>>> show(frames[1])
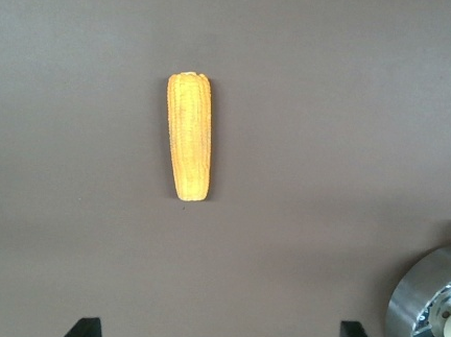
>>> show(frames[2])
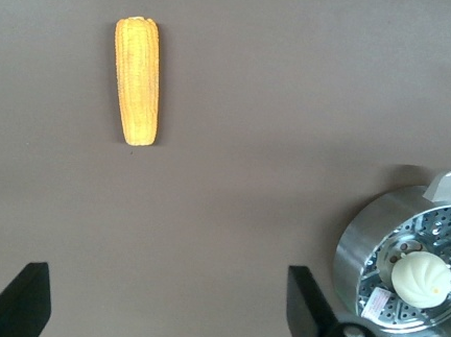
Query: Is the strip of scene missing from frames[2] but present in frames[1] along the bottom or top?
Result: Top
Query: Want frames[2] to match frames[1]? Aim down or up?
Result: Up
